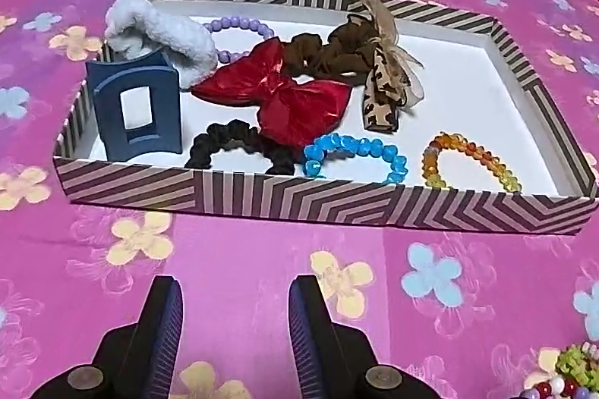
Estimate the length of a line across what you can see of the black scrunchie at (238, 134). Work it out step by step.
Real size ≈ 5.9 cm
Edges: (192, 142), (290, 150)
Size in the image = √((290 − 192)² + (150 − 142)²) = 98 px
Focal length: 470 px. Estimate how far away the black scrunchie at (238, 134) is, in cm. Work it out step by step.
Distance from the camera = focal length × real size ÷ size in the image = 470 × 5.9 ÷ 98 = 28.3 cm
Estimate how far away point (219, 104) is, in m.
0.32
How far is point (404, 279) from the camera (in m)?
0.23
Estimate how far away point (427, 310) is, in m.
0.22
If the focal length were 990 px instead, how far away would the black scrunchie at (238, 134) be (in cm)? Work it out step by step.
Distance from the camera = focal length × real size ÷ size in the image = 990 × 5.9 ÷ 98 = 59.6 cm
